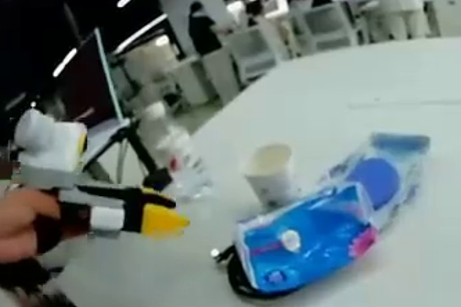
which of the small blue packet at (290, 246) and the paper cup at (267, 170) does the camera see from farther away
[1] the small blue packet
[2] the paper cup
2

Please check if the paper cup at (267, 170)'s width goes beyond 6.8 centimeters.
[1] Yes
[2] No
2

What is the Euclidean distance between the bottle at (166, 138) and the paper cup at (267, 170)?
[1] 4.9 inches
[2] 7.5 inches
2

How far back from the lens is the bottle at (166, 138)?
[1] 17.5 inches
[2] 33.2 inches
1

